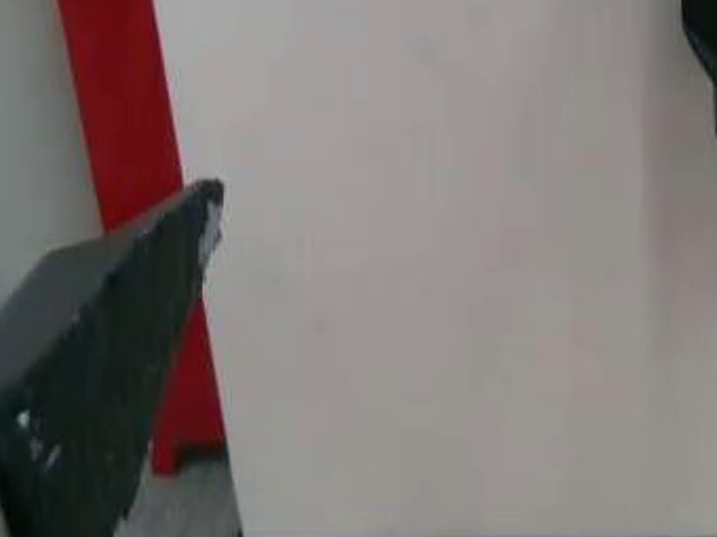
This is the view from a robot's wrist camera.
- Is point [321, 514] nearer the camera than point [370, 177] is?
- no
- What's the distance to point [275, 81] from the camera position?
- 57.0 centimeters
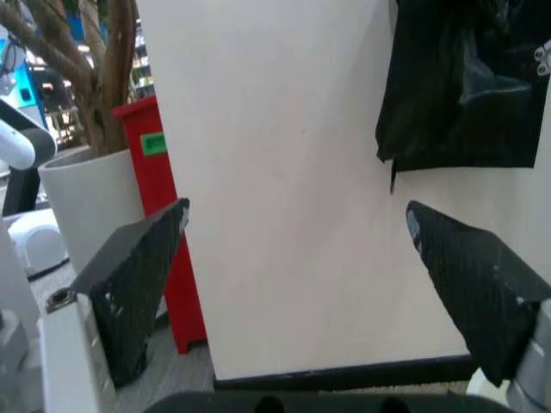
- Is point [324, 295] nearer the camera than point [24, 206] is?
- yes
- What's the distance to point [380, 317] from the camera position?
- 63.3 centimeters
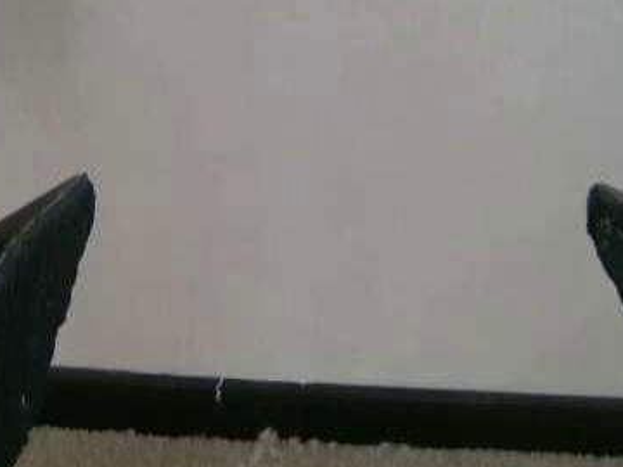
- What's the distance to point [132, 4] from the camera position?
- 37.8 centimeters
